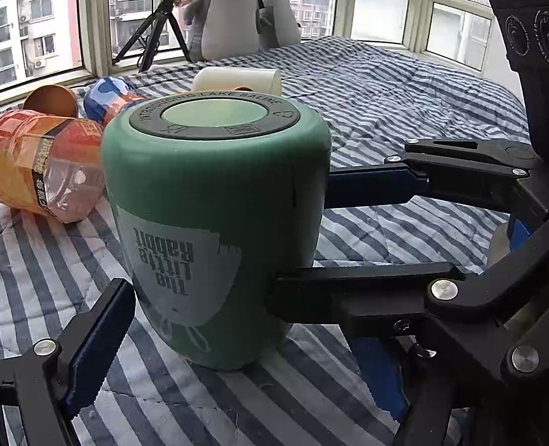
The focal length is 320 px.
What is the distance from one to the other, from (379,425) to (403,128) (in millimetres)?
398

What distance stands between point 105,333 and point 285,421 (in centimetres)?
9.5

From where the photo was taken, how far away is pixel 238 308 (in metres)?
0.10

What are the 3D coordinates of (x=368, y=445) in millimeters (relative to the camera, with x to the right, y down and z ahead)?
(49, 109, 121)

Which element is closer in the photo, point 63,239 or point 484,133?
point 63,239

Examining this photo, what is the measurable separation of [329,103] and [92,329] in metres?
0.46

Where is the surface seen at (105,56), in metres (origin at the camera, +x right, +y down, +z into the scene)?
(-0.352, -0.353, 0.533)

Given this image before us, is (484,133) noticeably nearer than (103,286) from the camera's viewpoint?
No

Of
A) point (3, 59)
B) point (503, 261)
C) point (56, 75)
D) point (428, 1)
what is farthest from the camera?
point (428, 1)

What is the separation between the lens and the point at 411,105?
0.52 m

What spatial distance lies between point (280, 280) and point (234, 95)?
6.7cm

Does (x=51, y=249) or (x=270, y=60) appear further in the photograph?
(x=270, y=60)

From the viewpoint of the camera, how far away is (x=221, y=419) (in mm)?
126

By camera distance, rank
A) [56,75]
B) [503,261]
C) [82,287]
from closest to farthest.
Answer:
1. [503,261]
2. [82,287]
3. [56,75]

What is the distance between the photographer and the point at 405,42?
57.90 inches

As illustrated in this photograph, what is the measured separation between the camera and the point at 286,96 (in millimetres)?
470

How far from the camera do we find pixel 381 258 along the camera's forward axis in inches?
8.57

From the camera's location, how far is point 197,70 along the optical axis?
545mm

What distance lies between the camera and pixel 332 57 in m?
0.70

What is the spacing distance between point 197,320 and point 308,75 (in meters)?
0.61

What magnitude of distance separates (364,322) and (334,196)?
0.07 m

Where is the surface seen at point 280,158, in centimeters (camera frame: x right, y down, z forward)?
(0.2, -1.5, 7.5)

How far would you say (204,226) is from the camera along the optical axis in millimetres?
75
